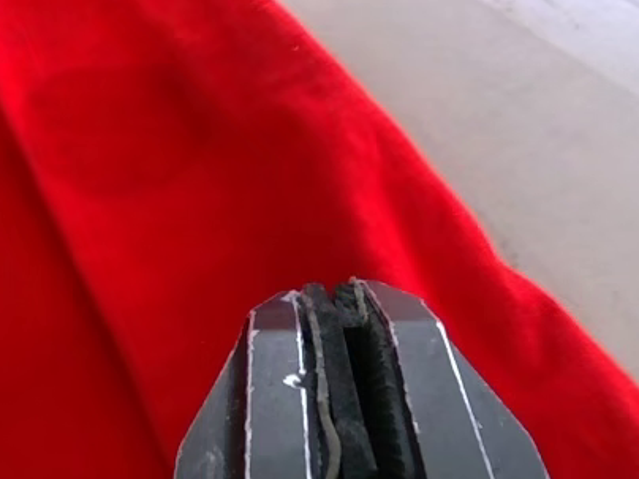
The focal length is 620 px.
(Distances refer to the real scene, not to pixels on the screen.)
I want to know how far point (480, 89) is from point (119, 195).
Best guess: 8.9 centimetres.
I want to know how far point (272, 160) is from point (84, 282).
Best guess: 4.5 centimetres.
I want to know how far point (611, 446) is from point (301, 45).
Best guess: 9.9 centimetres.
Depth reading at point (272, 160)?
It's 12.5 centimetres away.
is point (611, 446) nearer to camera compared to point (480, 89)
yes
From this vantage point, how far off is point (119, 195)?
Somewhere near 12.9 centimetres.
